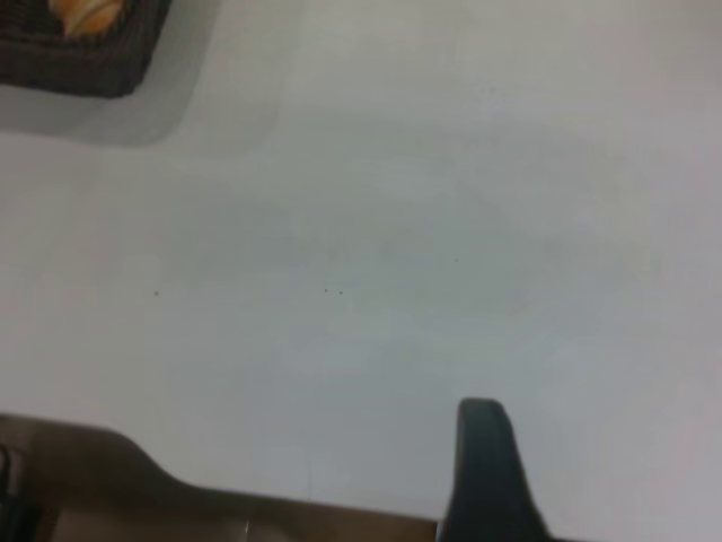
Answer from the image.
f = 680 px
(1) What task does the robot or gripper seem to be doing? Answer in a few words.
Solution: Unclear; perhaps moving bread to or from a basket
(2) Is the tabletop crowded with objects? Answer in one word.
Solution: No
(3) Not the pixel distance, the real one: how far is the spot at 612,35 from the spot at 223,252 (mm)? Format: JSON
Solution: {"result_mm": 334}
(4) How much distance lies between the basket @ 78,67 and the spot at 684,241, point to point (mm)? Format: JSON
Solution: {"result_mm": 406}
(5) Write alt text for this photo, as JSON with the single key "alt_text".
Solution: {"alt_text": "A mostly empty white tabletop seen from above, with the corner of a dark woven basket at the top left and a dark gripper finger at the bottom."}
(6) What's the range from the camera to the spot at 204,468 (mm)? Format: JSON
Solution: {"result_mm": 401}
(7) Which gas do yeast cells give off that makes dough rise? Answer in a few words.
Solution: Carbon dioxide
(8) If you measured straight from the spot at 67,472 to the spot at 187,445 with a ruler, what would you get (mm)? Format: JSON
Solution: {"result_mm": 69}
